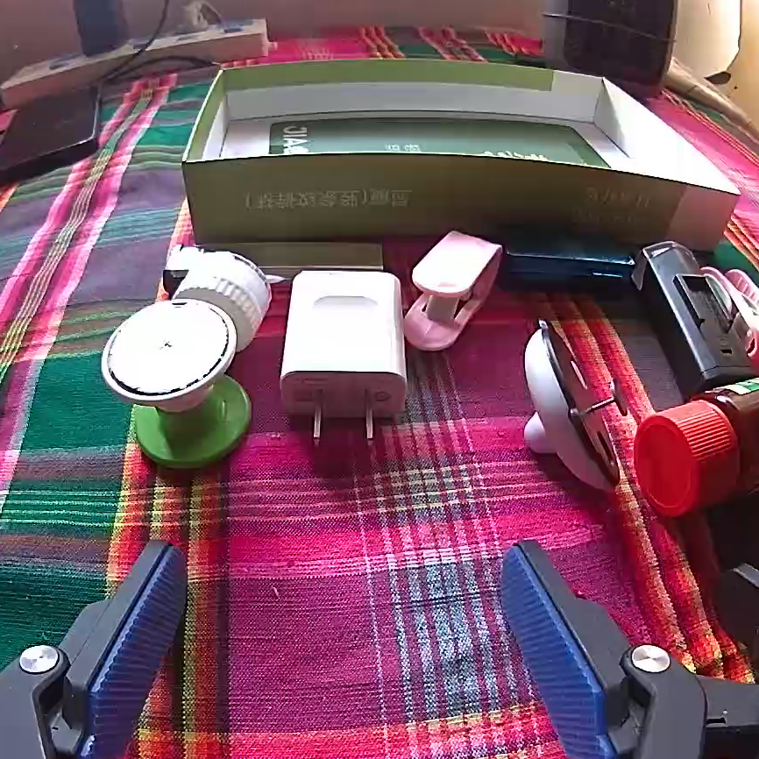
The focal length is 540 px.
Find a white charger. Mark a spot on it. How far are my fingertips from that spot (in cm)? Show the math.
Where the fingertips would meet: at (340, 550), depth ≈ 13.1 cm
White charger: at (344, 346), depth ≈ 14.1 cm
Ahead = object depth − fingertip depth = 14.1 − 13.1 = 1.0 cm
Right of the fingertips ≈ 0.1 cm
Down from the fingertips ≈ -5.1 cm
Straight-line distance = √(ahead² + right² + down²) = √(1.0² + 0.1² + (-5.1)²) = 5.2 cm
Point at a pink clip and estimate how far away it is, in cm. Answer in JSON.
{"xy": [456, 274], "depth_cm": 15.3}
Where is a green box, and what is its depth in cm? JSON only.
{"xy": [524, 172], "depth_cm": 18.0}
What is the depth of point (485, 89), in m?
0.281
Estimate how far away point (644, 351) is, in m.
0.167
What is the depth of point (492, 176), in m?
0.181
